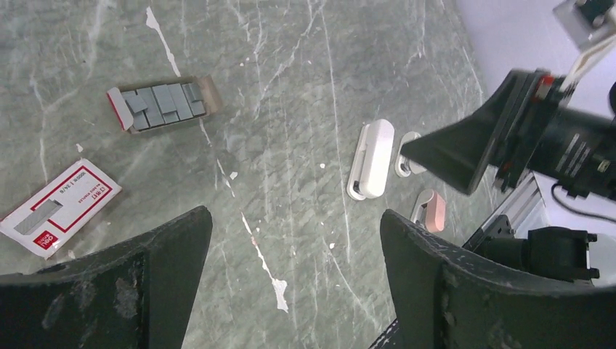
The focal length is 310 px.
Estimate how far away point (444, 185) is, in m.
0.514
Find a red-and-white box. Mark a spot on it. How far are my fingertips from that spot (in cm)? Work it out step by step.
Where the fingertips would meet: at (294, 213), depth ~ 14.9 cm
Red-and-white box: at (46, 221), depth ~ 21.7 cm
Forward = object depth - fingertip depth = 21.7 - 14.9 = 6.8 cm
Right of the fingertips ~ -17.7 cm
Down from the fingertips ~ 1.4 cm
Total distance = sqrt(forward**2 + right**2 + down**2) = sqrt(6.8**2 + (-17.7)**2 + 1.4**2) = 19.0 cm
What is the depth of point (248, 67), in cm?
34.4
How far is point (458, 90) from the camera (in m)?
0.585
